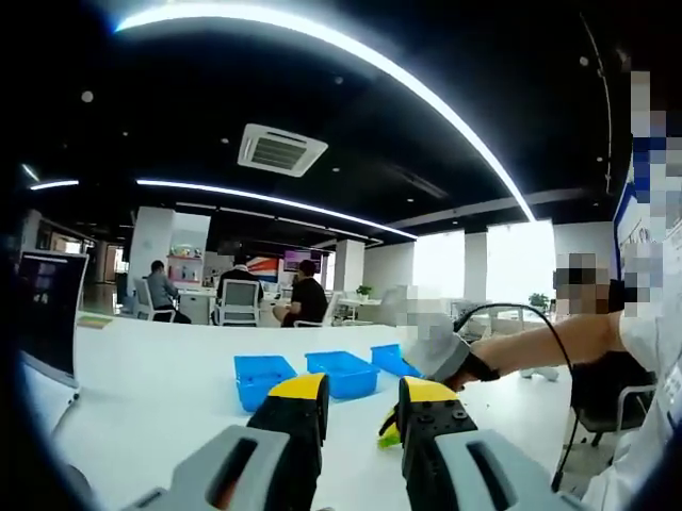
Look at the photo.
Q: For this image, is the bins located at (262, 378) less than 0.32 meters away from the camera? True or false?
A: False.
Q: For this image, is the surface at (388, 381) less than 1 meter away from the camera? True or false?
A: True.
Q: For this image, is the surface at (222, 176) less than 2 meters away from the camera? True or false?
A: False.
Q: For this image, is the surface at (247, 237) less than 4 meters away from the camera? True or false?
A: False.
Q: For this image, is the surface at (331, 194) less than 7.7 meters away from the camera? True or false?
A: True.
